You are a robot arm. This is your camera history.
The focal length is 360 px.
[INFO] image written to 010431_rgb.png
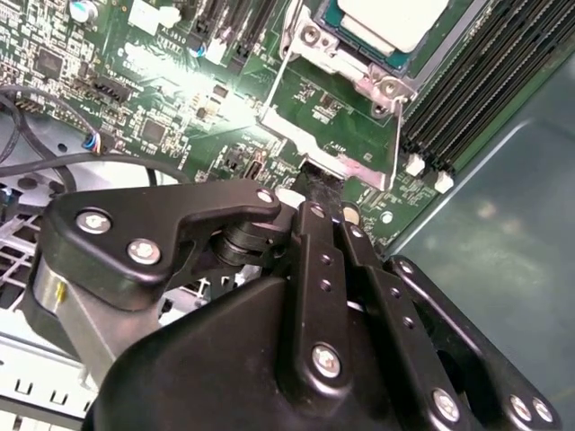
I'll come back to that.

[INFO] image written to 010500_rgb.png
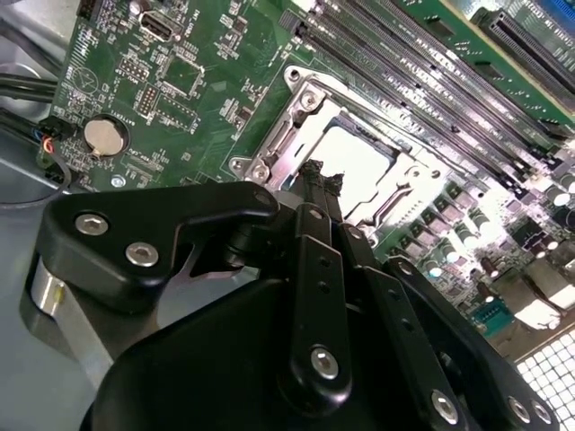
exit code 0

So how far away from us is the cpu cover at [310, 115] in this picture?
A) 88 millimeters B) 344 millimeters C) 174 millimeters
C
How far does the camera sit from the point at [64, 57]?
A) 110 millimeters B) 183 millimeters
B
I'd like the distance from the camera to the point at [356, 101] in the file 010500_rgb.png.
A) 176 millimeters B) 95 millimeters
A
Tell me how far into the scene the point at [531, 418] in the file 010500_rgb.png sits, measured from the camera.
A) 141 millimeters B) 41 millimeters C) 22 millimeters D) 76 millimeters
D
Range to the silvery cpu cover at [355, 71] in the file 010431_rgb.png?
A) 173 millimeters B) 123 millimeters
A
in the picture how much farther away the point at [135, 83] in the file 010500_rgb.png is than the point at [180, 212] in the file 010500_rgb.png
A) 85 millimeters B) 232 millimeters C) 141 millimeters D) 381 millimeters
A
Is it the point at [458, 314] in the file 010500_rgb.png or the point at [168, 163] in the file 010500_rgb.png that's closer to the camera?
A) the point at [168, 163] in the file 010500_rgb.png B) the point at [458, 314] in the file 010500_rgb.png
B
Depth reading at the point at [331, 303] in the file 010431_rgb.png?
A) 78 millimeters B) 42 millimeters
A
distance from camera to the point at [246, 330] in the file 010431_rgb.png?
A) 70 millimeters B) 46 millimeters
A
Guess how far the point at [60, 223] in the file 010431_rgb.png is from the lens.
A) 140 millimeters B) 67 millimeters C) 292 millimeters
B
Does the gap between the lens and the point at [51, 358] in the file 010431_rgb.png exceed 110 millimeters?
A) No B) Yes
B
